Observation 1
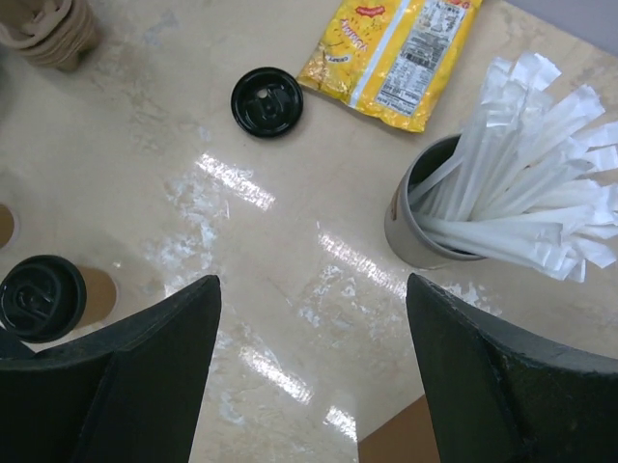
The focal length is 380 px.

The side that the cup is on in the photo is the left.
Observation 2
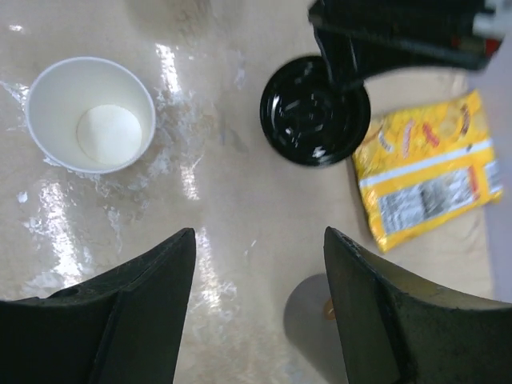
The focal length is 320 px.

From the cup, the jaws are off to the right as seen in the photo.
